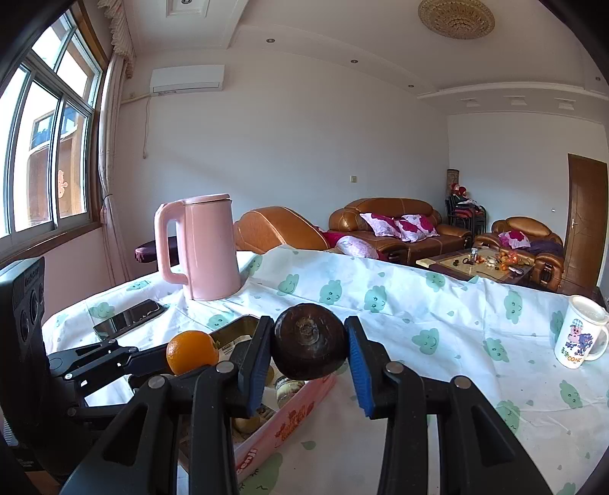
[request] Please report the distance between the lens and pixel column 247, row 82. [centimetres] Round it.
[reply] The z-distance from the camera to pixel column 247, row 82 is 201 cm.
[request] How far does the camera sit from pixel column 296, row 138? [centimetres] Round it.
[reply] The distance between the lens and pixel column 296, row 138 is 247 cm.
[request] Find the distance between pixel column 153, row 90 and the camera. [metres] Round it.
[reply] Pixel column 153, row 90 sits 1.48 m from the camera.
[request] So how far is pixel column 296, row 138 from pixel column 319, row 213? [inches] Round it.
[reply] The actual distance between pixel column 296, row 138 and pixel column 319, row 213 is close to 38 in.
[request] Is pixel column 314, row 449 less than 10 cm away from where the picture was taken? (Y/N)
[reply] N
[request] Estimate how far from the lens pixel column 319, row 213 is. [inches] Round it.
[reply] From the viewpoint of this photo, pixel column 319, row 213 is 112 in away.
